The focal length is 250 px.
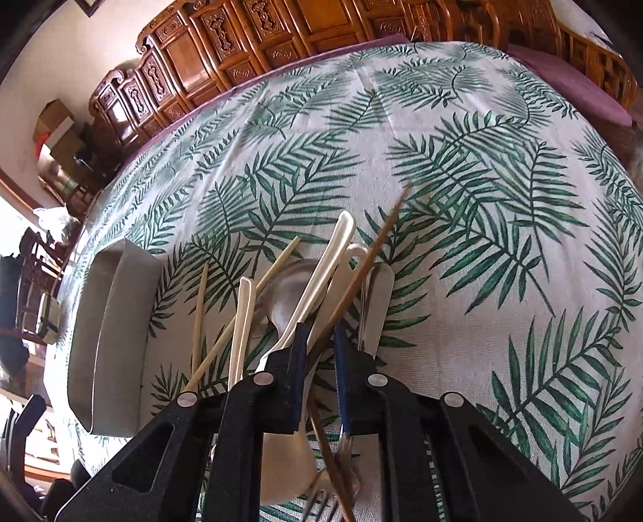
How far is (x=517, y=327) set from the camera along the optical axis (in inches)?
4.08

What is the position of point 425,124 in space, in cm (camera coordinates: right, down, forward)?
(10.2, -14.2, 19.3)

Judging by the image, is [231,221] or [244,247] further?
[231,221]

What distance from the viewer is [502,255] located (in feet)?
0.40

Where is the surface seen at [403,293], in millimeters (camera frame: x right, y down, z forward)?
(48, 13, 138)

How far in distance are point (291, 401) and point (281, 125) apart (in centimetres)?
31.1

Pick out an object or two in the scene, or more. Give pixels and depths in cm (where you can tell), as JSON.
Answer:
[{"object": "white spoon handle", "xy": [322, 273], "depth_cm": 14.7}, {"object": "tray", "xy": [109, 321]}, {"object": "brown skewer", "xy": [350, 290], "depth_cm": 14.1}]

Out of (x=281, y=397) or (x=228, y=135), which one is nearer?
(x=281, y=397)

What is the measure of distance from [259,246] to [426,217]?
128 mm

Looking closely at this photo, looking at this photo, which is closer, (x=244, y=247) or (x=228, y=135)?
(x=244, y=247)

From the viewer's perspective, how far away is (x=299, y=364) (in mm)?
83

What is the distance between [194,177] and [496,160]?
357mm

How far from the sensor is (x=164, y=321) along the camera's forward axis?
7.82 inches

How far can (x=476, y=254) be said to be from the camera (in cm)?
13.0

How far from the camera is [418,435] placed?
0.05 meters

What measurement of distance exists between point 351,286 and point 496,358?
0.09 m

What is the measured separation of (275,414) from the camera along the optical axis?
6.1 centimetres

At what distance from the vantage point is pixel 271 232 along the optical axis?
194mm
